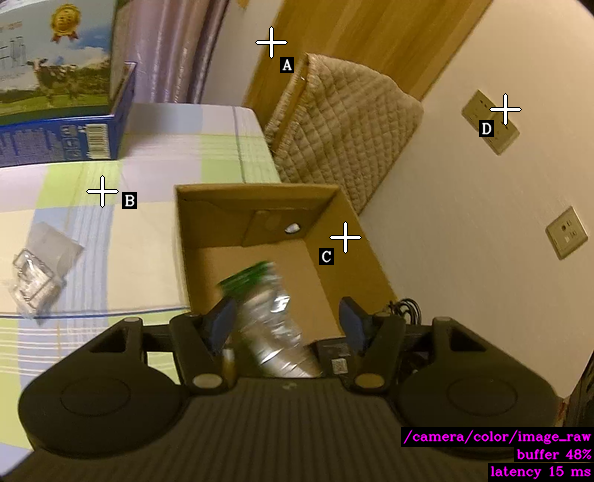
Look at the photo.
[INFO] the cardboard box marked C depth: 0.358 meters.
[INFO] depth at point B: 0.357 meters.
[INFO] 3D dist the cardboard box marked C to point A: 0.438 meters.
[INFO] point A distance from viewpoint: 0.476 meters.
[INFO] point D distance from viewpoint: 0.468 meters.
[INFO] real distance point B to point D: 0.858 meters.
